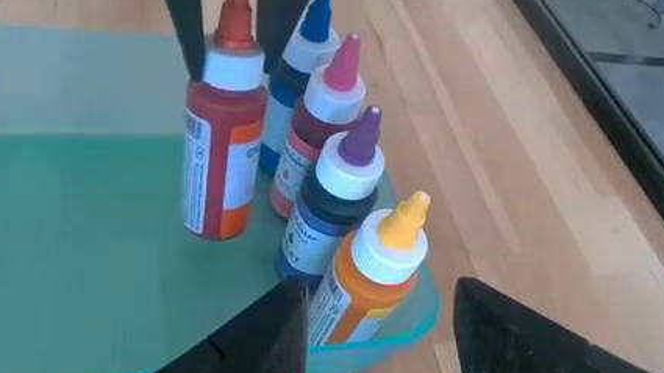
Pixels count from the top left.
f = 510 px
Operator: After rotating the image 180 degrees, would the red bottle located at (225, 102) be shown higher than the orange cap located at (232, 36)?
Robot: yes
Operator: After swapping the orange cap located at (232, 36) with the orange bottle located at (371, 278), is the orange cap located at (232, 36) on the left or right side of the orange bottle located at (371, 278), as seen by the camera?
Robot: right
Operator: Is the red bottle located at (225, 102) the wrong answer to 'which is more to the right in this image, the red bottle located at (225, 102) or the orange bottle located at (371, 278)?'
Robot: yes
Operator: Which direction in the camera image, left or right, would you advise sending the gripper so it ends up farther from the red bottle located at (225, 102)?
Robot: right
Operator: If air were blown at the orange cap located at (232, 36) from the outside inward toward the photo's middle, which way would the orange cap located at (232, 36) be pushed, right or left?
Robot: right
